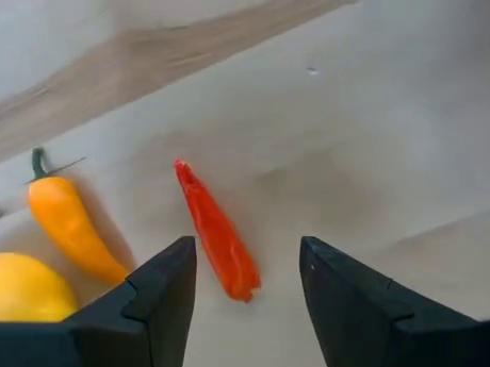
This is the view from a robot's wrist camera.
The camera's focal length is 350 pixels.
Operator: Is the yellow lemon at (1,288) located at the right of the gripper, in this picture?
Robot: nope
